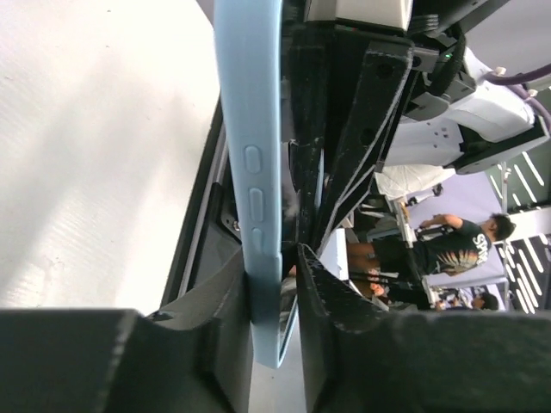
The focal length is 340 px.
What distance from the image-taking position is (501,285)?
386.2cm

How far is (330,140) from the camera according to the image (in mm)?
186

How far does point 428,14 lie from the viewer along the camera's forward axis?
19.9 cm

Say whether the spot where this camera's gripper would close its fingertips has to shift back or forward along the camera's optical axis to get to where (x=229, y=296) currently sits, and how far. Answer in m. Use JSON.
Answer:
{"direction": "back", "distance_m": 0.059}

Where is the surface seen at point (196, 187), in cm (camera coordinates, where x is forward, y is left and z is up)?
(42.9, 10.1, 3.0)

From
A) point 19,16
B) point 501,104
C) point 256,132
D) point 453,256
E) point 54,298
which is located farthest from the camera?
point 453,256

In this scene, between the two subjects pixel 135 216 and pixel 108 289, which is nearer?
pixel 108 289

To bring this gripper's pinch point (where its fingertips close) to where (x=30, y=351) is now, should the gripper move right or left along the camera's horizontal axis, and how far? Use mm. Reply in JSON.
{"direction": "left", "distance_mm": 22}

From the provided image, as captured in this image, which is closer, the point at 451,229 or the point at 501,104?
the point at 501,104

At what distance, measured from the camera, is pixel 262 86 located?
7.5cm

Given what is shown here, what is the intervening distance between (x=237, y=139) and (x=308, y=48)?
0.351 feet

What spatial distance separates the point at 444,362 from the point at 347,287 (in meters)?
0.064

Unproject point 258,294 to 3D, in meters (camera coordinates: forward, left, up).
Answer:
(0.120, 0.007, -0.029)

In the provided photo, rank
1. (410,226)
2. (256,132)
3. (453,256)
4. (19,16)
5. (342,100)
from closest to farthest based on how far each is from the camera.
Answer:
(256,132)
(342,100)
(19,16)
(453,256)
(410,226)

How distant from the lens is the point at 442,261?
2.794 metres

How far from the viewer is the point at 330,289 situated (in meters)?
0.094

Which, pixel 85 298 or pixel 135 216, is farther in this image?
pixel 135 216

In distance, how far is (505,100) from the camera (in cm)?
33.0

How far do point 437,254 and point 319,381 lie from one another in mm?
3036

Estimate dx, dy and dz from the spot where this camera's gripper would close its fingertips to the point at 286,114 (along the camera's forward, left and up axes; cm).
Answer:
(3.5, -0.6, 6.9)

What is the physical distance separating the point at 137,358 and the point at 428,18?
0.233 meters

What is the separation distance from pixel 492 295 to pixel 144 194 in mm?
4183

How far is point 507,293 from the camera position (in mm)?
3878

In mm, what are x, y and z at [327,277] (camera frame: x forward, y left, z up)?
(104, -15, -20)

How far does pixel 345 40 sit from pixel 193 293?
0.466 ft

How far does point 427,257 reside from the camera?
111.81 inches

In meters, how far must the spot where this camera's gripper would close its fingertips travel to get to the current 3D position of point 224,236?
0.304
